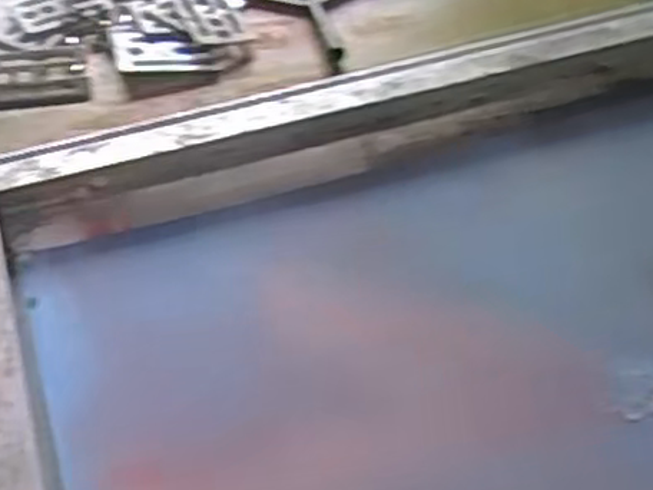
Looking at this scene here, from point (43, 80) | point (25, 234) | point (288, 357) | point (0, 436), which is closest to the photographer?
point (0, 436)

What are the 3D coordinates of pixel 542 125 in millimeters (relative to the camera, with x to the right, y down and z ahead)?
(149, -84, 709)

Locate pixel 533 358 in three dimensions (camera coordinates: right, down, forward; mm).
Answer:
(115, 64, 574)

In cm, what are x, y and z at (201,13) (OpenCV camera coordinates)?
(-10.6, -19.5, 81.6)

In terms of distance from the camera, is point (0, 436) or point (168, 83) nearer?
point (0, 436)

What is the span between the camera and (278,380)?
566 millimetres

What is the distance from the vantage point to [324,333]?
580 mm

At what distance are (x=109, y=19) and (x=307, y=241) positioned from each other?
31.2cm

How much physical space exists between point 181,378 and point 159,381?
0.50 inches

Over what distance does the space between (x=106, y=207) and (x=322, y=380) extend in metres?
0.203

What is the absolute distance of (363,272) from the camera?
0.599 metres

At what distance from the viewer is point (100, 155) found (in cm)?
64.8

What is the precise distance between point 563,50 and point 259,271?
0.290m

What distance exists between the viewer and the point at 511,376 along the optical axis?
56.5 centimetres

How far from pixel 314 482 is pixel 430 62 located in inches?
13.03

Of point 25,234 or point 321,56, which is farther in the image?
point 321,56

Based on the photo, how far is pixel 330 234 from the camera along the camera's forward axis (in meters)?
0.618

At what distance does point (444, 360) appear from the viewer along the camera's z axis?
570 mm

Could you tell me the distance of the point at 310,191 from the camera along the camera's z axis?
66.3 cm

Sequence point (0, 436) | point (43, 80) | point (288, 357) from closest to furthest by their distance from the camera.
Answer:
point (0, 436), point (288, 357), point (43, 80)

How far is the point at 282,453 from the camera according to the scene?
54.0cm

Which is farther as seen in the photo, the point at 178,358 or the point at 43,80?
the point at 43,80

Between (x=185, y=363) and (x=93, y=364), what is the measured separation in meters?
0.056
